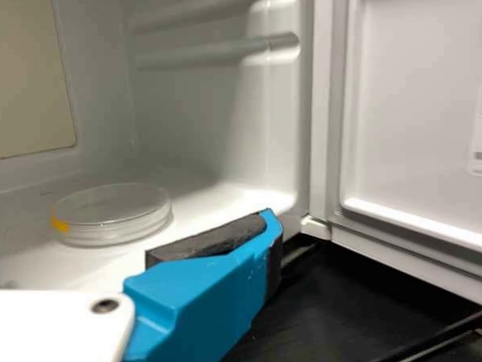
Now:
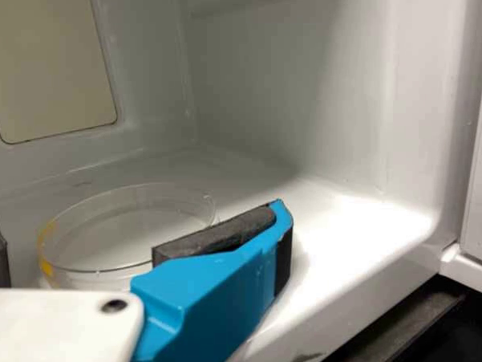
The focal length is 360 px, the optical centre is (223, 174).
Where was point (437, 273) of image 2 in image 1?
[299, 232]
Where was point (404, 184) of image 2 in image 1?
[278, 179]
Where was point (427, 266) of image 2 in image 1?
[292, 226]
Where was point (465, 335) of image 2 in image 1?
[319, 270]
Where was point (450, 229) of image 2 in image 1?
[304, 204]
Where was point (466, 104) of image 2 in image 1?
[303, 133]
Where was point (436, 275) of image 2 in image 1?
[299, 233]
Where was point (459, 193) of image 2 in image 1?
[306, 183]
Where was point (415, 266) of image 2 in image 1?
[284, 223]
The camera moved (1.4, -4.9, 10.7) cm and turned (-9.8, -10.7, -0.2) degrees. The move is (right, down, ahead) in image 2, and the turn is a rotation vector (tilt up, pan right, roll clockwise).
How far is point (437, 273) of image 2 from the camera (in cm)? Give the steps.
Match in image 1: (299, 232)
Lens distortion: small
With the camera's turn undone = (299, 232) rotated by (9.8, 10.7, 0.2) degrees = (371, 172)
Disparity in y = 172 - 273 = -101 px
Pixels from centre = 172 - 174 = -2 px
Depth = (focal length · move down - pixels from centre · move ahead) / disparity = (360 · (-4.9) - (-2) · 10.7) / (-101) = (-1764 - (-21.4)) / (-101) = -1742.6 / (-101) = 17.3 cm
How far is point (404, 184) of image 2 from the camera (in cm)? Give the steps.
Match in image 1: (278, 179)
Lens distortion: small
With the camera's turn undone = (278, 179) rotated by (9.8, 10.7, 0.2) degrees = (351, 116)
Disparity in y = 116 - 184 = -68 px
Pixels from centre = 116 - 174 = -58 px
Depth = (focal length · move down - pixels from centre · move ahead) / disparity = (360 · (-4.9) - (-58) · 10.7) / (-68) = (-1764 - (-620.6)) / (-68) = -1143.4 / (-68) = 16.8 cm
